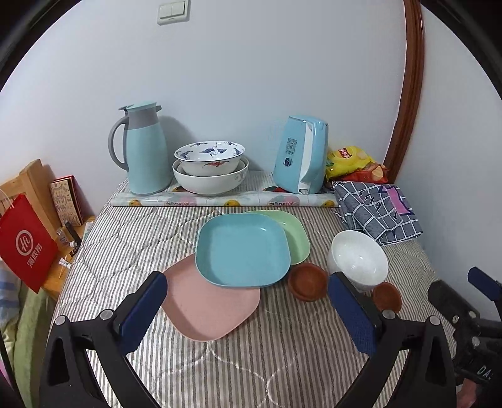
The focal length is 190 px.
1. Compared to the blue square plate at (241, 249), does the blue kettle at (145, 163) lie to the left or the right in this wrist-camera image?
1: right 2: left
2
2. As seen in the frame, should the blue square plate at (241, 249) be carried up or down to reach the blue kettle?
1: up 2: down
1
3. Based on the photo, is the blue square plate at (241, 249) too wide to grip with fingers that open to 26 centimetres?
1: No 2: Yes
1
